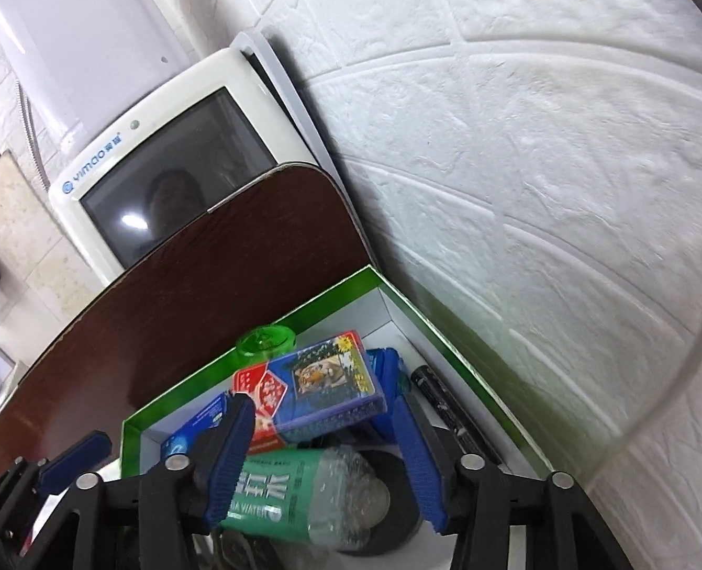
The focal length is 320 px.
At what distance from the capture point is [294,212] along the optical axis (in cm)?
23.5

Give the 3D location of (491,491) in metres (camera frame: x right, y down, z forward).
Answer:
(0.035, 0.047, 0.060)

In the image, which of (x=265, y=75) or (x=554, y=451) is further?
(x=265, y=75)

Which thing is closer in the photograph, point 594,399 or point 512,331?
point 594,399

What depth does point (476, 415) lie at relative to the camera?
19.0cm

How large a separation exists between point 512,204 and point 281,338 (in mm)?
176

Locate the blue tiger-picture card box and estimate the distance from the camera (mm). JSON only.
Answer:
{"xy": [327, 383], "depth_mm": 178}

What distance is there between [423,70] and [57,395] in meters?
0.385

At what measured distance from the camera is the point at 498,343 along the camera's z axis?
0.203m

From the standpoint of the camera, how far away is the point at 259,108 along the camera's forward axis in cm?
23.6

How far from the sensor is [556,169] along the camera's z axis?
0.090 m

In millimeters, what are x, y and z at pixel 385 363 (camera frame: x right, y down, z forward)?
(23, 51, 205)

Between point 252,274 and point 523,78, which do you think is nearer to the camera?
point 523,78

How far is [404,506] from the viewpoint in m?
0.160

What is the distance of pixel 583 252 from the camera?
0.319ft

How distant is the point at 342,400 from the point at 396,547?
0.328 feet

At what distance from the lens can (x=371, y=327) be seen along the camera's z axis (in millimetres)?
291

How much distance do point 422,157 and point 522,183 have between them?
0.069 m
